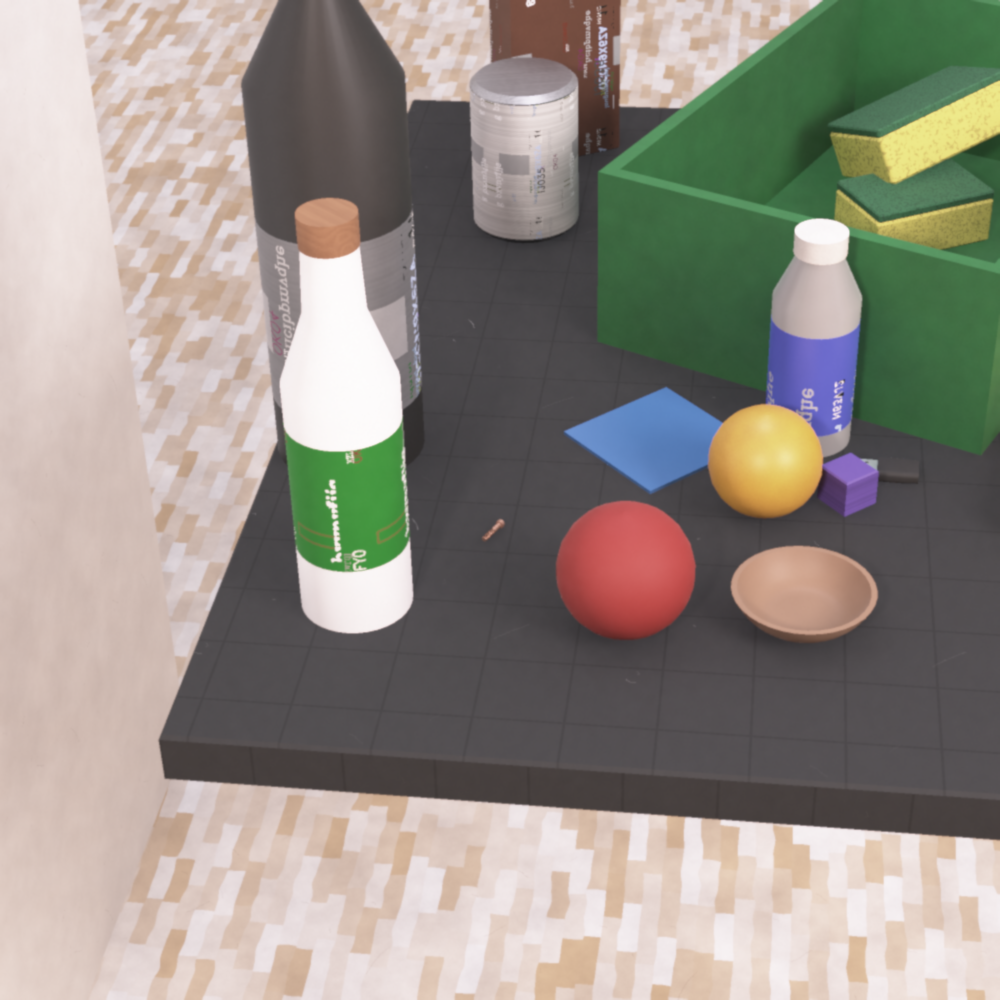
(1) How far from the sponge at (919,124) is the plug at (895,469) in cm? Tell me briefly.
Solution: Best guess: 32.7 cm.
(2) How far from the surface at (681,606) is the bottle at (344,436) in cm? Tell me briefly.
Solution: Best guess: 19.3 cm.
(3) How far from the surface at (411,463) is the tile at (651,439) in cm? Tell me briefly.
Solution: Best guess: 14.4 cm.
